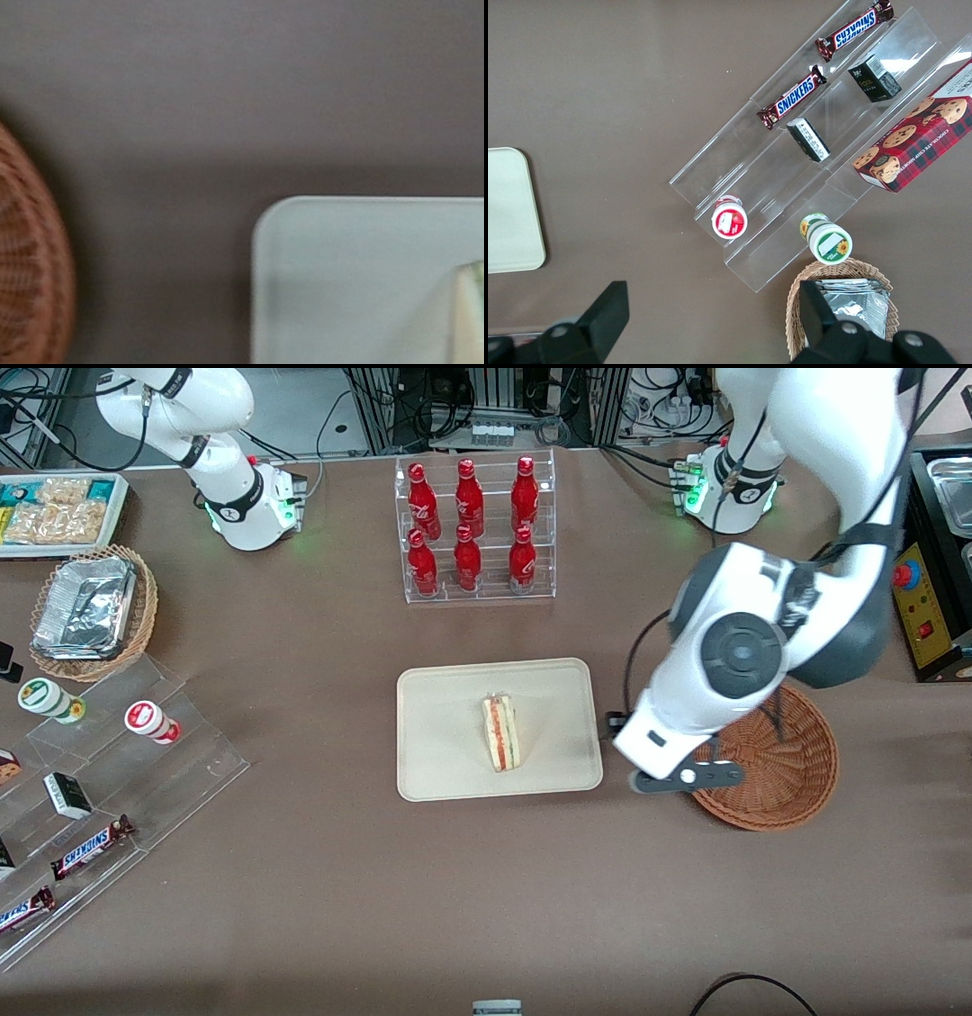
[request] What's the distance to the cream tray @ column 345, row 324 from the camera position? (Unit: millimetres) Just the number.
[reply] 431
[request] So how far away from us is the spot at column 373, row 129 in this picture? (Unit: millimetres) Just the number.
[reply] 407
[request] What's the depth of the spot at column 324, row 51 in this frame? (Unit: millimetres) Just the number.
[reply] 398
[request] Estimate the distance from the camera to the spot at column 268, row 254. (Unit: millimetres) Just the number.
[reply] 419
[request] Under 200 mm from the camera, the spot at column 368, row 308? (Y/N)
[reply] N
